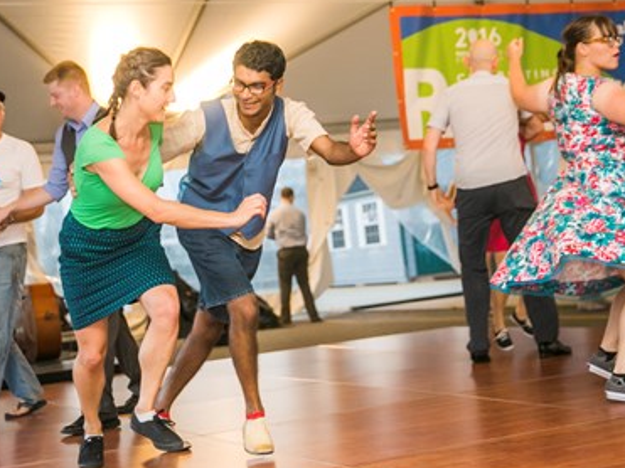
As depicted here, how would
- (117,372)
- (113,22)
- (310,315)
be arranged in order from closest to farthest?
(117,372) < (113,22) < (310,315)

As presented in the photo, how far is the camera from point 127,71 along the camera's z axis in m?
4.13

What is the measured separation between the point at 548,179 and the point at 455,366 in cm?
930

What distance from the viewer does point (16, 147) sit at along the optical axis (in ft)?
19.8

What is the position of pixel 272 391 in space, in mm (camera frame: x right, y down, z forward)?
(-217, 841, 6572)

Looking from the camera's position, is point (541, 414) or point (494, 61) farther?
point (494, 61)

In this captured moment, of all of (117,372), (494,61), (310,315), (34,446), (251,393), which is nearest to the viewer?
(251,393)

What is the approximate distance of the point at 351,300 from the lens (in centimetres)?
2039

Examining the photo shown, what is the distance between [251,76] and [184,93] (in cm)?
937

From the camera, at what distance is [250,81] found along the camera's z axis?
422cm

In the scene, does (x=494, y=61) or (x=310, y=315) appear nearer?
(x=494, y=61)

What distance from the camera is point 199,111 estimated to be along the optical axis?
14.6ft

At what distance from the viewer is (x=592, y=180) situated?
482 cm

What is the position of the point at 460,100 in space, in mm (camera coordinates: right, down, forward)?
(825, -748, 6905)

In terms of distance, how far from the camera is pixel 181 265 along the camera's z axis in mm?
18346

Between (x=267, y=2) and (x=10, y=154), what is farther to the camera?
(x=267, y=2)

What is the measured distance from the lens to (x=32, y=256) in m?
14.2

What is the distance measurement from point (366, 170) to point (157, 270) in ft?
37.6

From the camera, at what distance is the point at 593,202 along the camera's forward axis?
4.78m

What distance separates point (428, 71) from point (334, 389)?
16.2ft

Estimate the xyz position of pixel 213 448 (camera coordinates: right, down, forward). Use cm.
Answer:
(-37, 80, 455)

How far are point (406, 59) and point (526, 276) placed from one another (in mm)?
5861

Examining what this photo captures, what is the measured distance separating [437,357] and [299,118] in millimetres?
3282
